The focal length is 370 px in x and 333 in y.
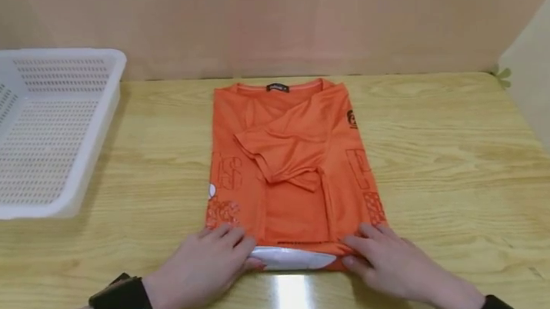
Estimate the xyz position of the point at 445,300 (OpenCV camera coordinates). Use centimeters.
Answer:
(16.5, 15.5, 39.1)

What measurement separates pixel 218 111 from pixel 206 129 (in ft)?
0.148

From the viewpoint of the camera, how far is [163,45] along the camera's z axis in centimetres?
63.2

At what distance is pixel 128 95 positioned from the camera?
0.686 metres

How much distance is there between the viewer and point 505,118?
69.1cm

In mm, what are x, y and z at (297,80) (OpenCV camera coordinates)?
(43, -163, 715)

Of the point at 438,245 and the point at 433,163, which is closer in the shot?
the point at 438,245

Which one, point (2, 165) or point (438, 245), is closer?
point (438, 245)

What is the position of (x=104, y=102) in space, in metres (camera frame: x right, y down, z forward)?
(-0.266, -0.089, 0.544)

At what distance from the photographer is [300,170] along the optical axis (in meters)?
0.587

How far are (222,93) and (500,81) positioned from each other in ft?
1.777

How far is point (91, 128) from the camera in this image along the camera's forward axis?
0.512 metres

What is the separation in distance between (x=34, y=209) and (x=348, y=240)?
40.1 cm

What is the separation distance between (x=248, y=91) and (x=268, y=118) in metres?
0.083

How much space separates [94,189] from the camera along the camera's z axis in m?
0.569

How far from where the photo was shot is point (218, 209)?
55.1cm

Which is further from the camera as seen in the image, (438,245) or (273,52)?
(273,52)

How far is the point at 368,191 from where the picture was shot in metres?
0.570

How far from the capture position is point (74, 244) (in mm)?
521

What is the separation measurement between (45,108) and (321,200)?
0.553 metres

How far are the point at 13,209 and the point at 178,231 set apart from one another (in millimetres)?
217
